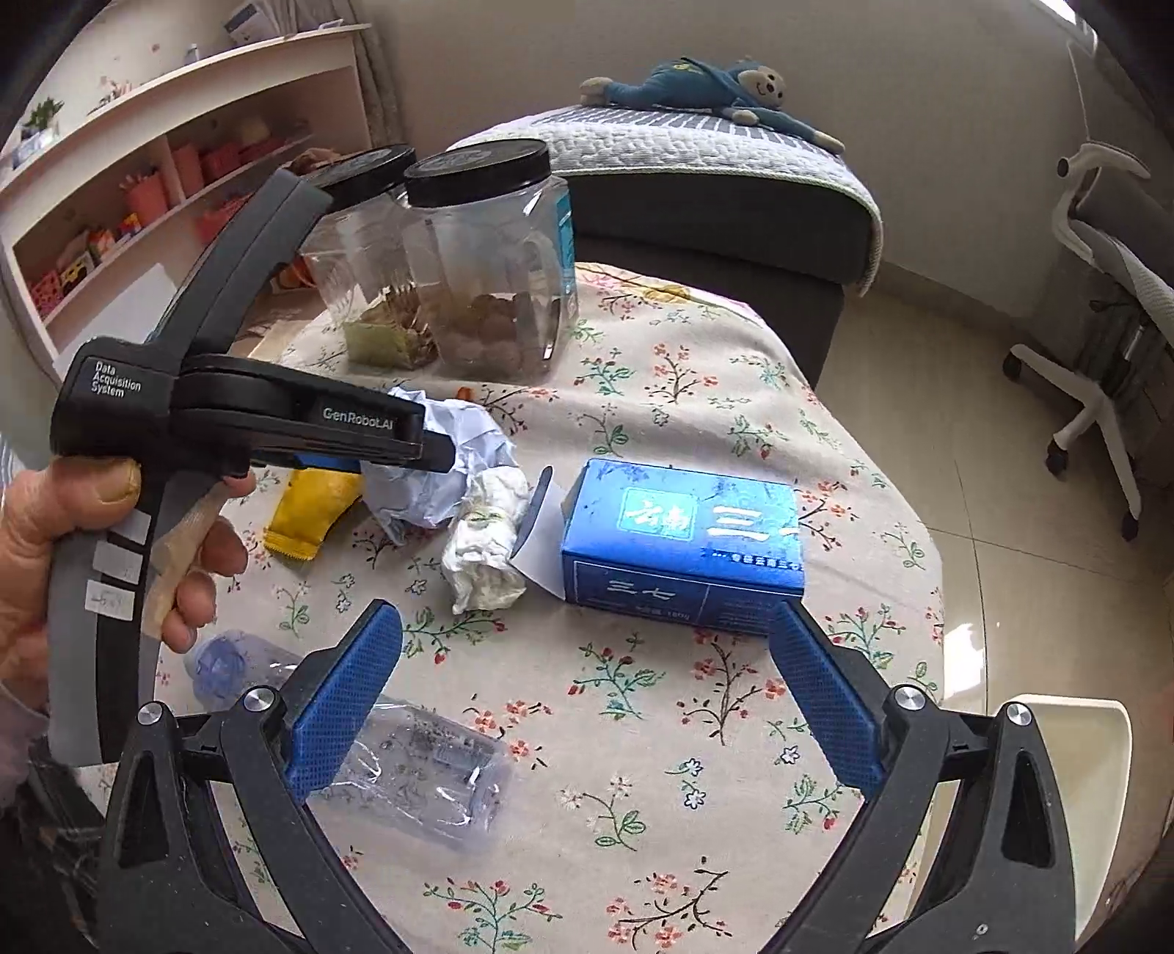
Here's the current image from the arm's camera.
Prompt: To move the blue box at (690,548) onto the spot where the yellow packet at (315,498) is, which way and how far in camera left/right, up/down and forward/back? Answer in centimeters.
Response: 20 cm left; 2 cm up; 5 cm forward

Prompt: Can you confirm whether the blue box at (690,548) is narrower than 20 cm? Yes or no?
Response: Yes

